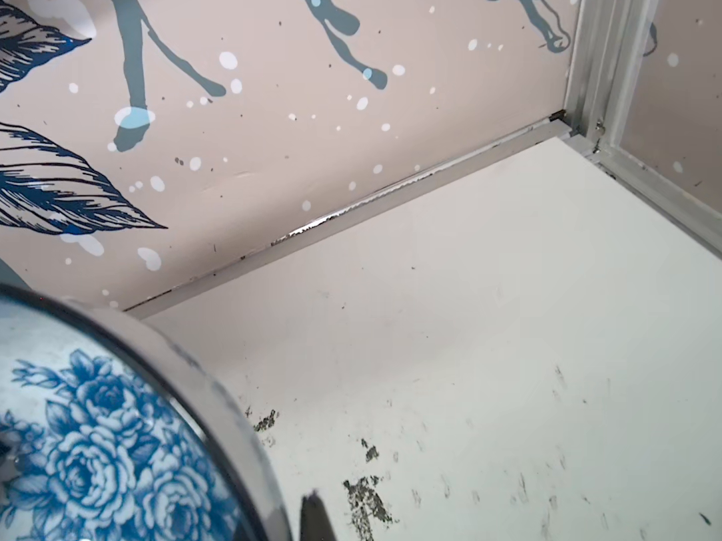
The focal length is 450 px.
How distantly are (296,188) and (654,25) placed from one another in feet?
1.063

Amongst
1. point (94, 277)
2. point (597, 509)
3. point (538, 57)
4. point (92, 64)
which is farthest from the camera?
point (538, 57)

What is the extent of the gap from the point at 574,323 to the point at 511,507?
0.127 m

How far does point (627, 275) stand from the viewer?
35.5 centimetres

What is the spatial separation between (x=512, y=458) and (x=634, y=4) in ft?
1.176

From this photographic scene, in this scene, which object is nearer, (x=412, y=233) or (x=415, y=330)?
(x=415, y=330)

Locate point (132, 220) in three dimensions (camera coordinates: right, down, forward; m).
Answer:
(-0.214, -0.044, 0.389)

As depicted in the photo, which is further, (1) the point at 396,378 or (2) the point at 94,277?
(2) the point at 94,277

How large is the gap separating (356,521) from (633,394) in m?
0.182

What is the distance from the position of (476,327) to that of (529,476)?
0.319 ft

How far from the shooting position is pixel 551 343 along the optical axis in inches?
13.06

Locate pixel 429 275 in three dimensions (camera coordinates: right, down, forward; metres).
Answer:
(0.051, 0.003, 0.380)

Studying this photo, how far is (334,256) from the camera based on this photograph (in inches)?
16.04

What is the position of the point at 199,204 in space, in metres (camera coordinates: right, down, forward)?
(-0.155, -0.059, 0.407)

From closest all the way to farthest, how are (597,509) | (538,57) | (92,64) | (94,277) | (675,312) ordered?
(597,509) < (92,64) < (675,312) < (94,277) < (538,57)

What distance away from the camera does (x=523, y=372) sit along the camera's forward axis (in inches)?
12.64

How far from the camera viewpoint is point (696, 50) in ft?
1.294

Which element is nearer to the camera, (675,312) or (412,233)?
(675,312)

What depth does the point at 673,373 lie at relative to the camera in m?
0.310

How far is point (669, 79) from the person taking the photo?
425 mm

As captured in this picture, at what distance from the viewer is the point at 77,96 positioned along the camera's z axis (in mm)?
309

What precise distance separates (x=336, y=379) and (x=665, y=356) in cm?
20.7

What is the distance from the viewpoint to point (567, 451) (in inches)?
11.40
